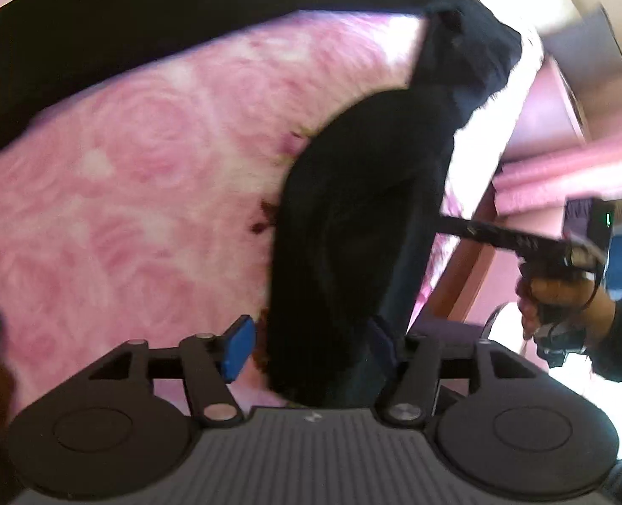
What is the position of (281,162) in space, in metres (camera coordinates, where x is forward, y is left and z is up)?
(0.253, 0.025, 0.075)

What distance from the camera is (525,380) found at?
0.207 feet

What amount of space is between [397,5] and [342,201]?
1.187 feet

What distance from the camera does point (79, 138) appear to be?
0.175 meters

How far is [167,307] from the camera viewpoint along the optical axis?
202 mm

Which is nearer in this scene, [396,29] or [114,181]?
[114,181]

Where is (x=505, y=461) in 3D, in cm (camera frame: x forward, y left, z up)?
(4.0, -3.6, -3.9)

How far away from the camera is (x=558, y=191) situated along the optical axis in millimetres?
980

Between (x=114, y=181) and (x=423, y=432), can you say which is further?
(x=114, y=181)

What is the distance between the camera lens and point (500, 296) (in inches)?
41.54

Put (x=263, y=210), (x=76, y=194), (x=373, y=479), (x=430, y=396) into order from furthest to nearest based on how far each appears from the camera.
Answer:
(x=263, y=210), (x=76, y=194), (x=430, y=396), (x=373, y=479)

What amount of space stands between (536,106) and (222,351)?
1.473m

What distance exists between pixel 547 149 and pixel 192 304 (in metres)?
1.507

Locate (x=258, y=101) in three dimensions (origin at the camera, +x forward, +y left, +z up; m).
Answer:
(0.247, 0.046, 0.131)

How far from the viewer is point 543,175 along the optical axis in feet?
3.476

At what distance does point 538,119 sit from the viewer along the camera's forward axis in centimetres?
100.1

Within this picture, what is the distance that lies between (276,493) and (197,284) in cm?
19.1

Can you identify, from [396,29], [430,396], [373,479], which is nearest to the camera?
[373,479]

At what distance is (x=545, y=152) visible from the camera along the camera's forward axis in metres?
1.069

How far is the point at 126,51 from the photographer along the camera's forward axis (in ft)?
0.624

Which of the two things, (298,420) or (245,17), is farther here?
(245,17)

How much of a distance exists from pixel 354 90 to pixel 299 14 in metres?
0.115

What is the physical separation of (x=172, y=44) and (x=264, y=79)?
0.306 ft
